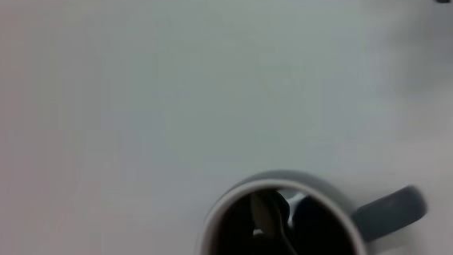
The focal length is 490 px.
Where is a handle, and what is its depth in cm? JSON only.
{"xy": [390, 213], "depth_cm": 23.5}
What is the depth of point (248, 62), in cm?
34.3
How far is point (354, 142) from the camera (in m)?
0.311
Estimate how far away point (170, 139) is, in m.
0.344
